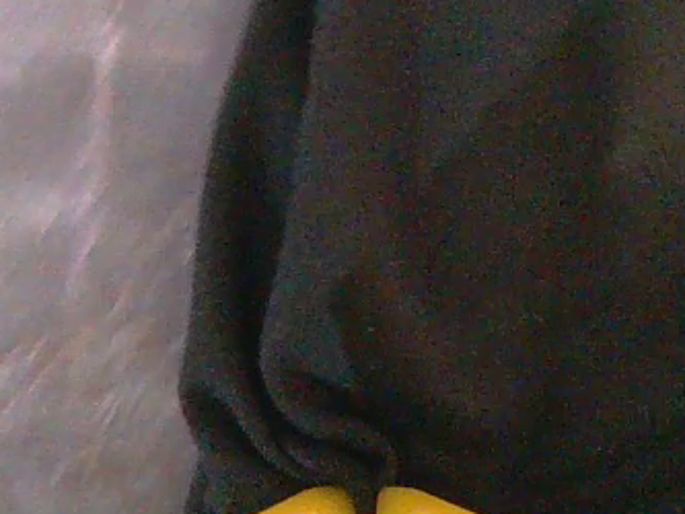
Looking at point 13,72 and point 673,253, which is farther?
point 673,253

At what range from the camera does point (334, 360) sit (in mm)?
101

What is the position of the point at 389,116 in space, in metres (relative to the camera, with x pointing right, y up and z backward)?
(0.006, 0.019, -0.105)

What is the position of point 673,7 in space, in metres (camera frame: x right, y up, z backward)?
(0.048, 0.037, -0.114)

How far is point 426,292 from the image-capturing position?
10.8 centimetres

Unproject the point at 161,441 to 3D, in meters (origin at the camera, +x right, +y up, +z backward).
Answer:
(-0.024, -0.024, -0.106)

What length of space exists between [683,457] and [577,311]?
0.029 m

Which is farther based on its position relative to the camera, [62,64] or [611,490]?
[611,490]

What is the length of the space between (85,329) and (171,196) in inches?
0.78

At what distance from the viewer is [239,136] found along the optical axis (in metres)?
0.101

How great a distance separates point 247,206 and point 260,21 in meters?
0.024

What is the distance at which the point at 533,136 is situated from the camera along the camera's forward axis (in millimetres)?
111

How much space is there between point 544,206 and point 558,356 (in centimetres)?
2.1

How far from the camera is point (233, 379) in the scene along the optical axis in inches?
3.89

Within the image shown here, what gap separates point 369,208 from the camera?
10.2 cm

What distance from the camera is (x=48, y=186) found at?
98 millimetres

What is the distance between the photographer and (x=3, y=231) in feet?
0.320

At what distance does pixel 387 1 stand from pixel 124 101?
36mm

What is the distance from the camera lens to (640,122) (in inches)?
4.46

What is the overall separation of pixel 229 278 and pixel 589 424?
0.183 feet
